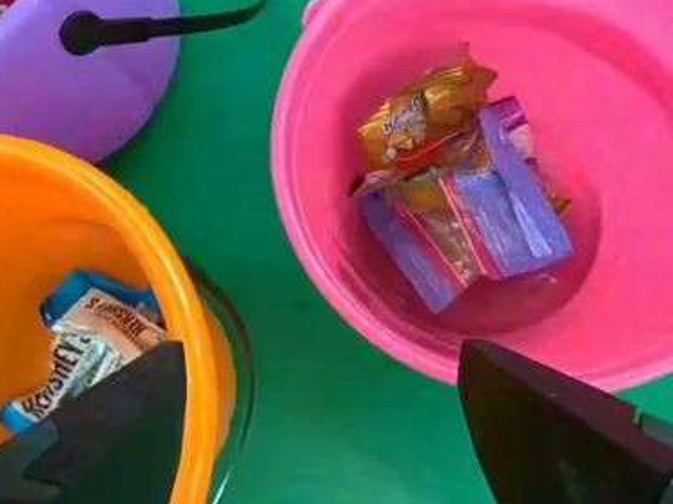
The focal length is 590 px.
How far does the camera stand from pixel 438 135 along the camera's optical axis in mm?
247

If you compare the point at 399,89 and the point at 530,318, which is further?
the point at 530,318

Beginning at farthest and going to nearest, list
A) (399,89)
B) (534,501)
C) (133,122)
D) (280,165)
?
1. (133,122)
2. (399,89)
3. (280,165)
4. (534,501)

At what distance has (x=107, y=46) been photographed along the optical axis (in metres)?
0.211

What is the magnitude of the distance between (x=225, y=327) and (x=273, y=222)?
0.058 meters

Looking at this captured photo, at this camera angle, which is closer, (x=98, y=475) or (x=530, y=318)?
(x=98, y=475)

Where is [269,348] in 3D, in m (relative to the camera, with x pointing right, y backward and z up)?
(-0.033, -0.285, -0.047)

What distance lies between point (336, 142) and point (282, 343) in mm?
106

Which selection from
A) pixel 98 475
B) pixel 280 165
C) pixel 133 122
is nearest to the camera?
pixel 98 475

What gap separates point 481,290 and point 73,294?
0.610 ft

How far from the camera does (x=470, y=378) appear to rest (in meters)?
0.104

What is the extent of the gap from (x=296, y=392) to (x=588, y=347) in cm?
13.3

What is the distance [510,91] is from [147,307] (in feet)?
0.617

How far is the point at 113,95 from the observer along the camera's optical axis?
239 millimetres

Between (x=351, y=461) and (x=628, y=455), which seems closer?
(x=628, y=455)

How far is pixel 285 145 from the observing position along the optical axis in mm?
182

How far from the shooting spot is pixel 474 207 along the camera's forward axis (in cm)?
24.6

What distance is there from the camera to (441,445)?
27.0cm

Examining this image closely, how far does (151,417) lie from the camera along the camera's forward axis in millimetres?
79

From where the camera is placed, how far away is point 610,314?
0.734ft

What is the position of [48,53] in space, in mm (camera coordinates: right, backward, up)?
(-97, -190, 67)

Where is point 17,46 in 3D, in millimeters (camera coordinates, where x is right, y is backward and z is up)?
(-102, -180, 66)

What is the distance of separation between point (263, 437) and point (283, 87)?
16.9 cm
